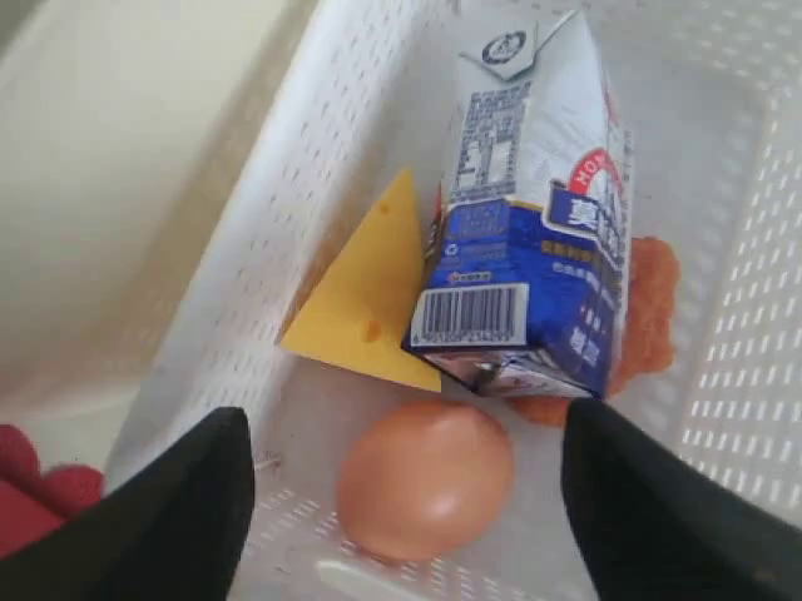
Does moving the orange toy rightward, as the camera sees it, eat into the gap between it and the cheese wedge? No.
If a horizontal line swept up the image from its bottom edge, which would it touch first, the toy egg at (426,483) or the cheese wedge? The toy egg.
Pushing the toy egg at (426,483) away from the orange toy: left or right, camera view? Left.
Rotating the picture 90 degrees counterclockwise, which would sit farther right, the toy egg at (426,483) or the orange toy? The toy egg.
